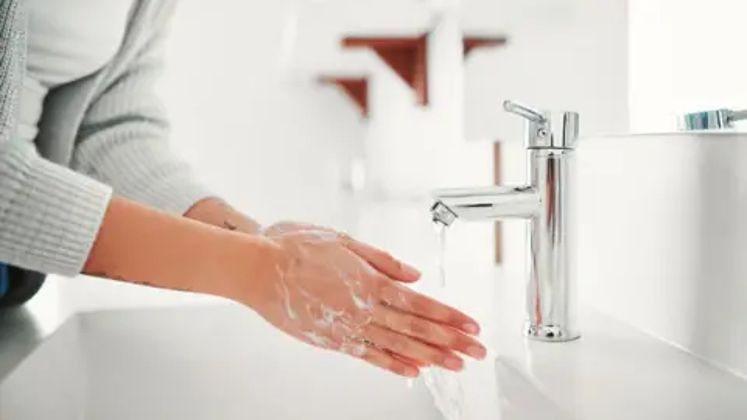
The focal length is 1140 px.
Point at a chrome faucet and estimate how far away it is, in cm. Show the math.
Pixel: (540, 220)
Opposite edges: (519, 105), (553, 341)
Apparent span = sqrt((553 - 519)**2 + (341 - 105)**2) = 238 px
Real span ~ 18.5 cm
Distance from the camera = focal length * real span / apparent span = 1140 * 18.5 / 238 = 88.6 cm
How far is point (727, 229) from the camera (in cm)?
81.1
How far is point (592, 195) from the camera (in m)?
0.99
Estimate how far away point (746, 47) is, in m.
0.82
